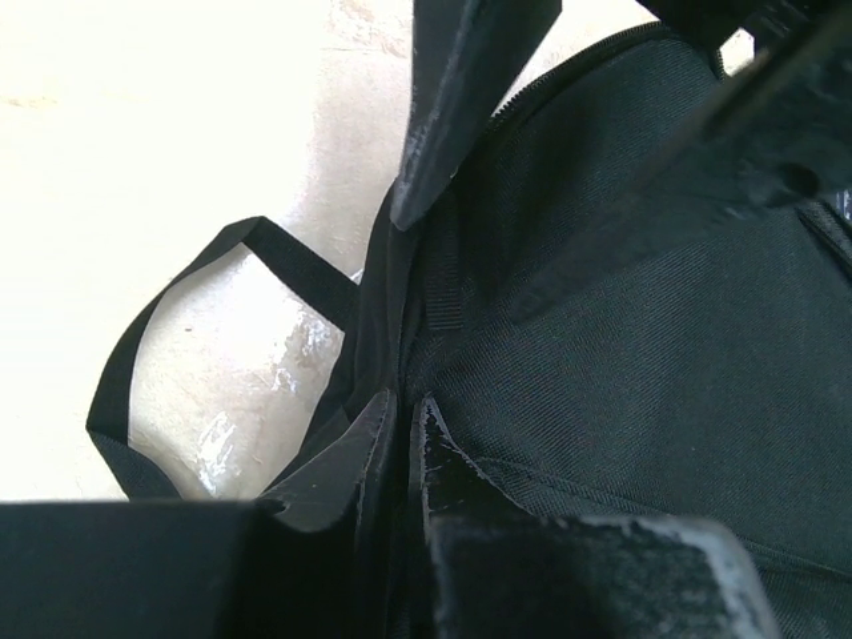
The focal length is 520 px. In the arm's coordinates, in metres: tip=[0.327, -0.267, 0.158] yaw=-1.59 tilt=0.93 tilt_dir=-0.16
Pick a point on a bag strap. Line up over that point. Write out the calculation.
Bag strap: at (309, 276)
Spot straight below the gripper: (406, 409)
Gap right in the image ≈ -0.032 m
Gap up in the image ≈ 0.061 m
Image right, in the arm's axes = (cos(yaw), sin(yaw)) = (cos(-1.59), sin(-1.59)) = (-0.019, -1.000)
Image up, in the arm's axes = (-sin(yaw), cos(yaw)) = (1.000, -0.019)
Move = gap right × image right + gap up × image up = -0.032 × (-0.019, -1.000) + 0.061 × (1.000, -0.019) = (0.062, 0.031) m
Target = tip + move = (0.327, -0.267) + (0.062, 0.031) = (0.389, -0.236) m
Distance to move = √(0.062² + 0.031²) = 0.069 m
Already lined up (within 0.02 m)? 0.069 ≥ 0.02, so no
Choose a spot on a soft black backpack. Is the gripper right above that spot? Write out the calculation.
Soft black backpack: at (593, 365)
Spot straight below the gripper: (406, 409)
Gap right in the image ≈ 0.067 m
Gap up in the image ≈ 0.013 m
Image right, in the arm's axes = (cos(yaw), sin(yaw)) = (cos(-1.59), sin(-1.59)) = (-0.019, -1.000)
Image up, in the arm's axes = (-sin(yaw), cos(yaw)) = (1.000, -0.019)
Move = gap right × image right + gap up × image up = 0.067 × (-0.019, -1.000) + 0.013 × (1.000, -0.019) = (0.012, -0.067) m
Target = tip + move = (0.327, -0.267) + (0.012, -0.067) = (0.339, -0.334) m
Distance to move = √(0.012² + (-0.067)²) = 0.068 m
Lined up (within 0.02 m)? 0.068 ≥ 0.02, so no
